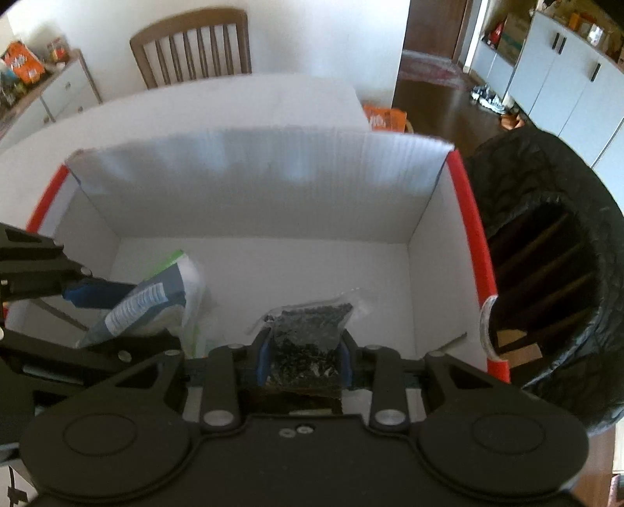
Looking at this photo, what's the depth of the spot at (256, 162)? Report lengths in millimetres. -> Around 170 mm.
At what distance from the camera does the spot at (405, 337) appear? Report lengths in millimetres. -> Around 202 mm.
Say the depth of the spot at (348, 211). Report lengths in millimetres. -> Around 207 mm.
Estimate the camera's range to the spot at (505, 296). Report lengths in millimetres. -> Around 464 mm.
